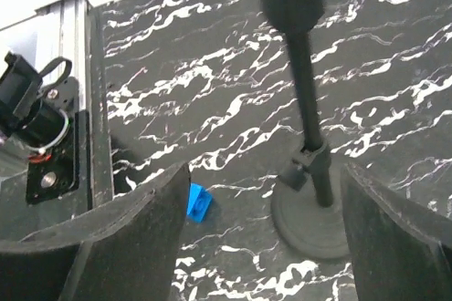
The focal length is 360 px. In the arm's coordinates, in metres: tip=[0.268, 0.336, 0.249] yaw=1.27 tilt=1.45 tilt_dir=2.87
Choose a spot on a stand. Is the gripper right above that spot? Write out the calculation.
Stand: at (306, 209)
Spot straight below the gripper: (316, 277)
Offset right in the picture ≈ -0.004 m
Offset up in the picture ≈ 0.064 m
Picture right, in the arm's axes = (cos(yaw), sin(yaw)) = (cos(1.27), sin(1.27)) = (0.296, 0.955)
Picture up, in the arm's axes = (-sin(yaw), cos(yaw)) = (-0.955, 0.296)
Move = offset right × picture right + offset up × picture up = -0.004 × (0.296, 0.955) + 0.064 × (-0.955, 0.296) = (-0.062, 0.015) m
Target = tip + move = (0.268, 0.336) + (-0.062, 0.015) = (0.206, 0.351) m
Length of the move = √((-0.062)² + 0.015²) = 0.064 m
Lined up (within 0.02 m)? 0.064 ≥ 0.02, so no
